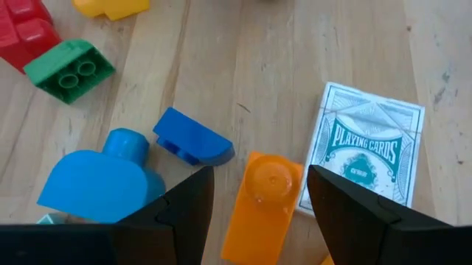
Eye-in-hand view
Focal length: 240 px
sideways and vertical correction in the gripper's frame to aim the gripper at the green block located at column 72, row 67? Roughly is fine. It's 0.13m left and 0.04m up.
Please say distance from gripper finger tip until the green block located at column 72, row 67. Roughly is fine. Estimated at 0.16m.
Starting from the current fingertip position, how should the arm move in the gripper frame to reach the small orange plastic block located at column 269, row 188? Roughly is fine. Should be 0.01m right, 0.01m down and 0.00m forward.
